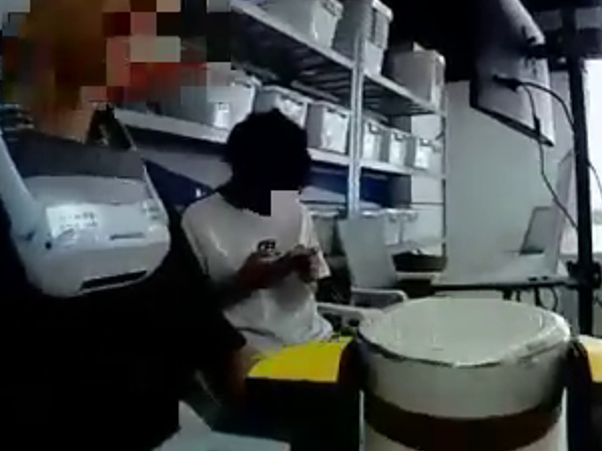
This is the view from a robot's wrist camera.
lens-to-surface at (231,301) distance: 1.15m
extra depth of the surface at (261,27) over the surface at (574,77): 1.06m
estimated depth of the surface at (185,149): 1.91m
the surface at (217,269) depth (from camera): 1.19m
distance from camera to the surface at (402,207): 3.52m
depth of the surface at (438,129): 3.49m
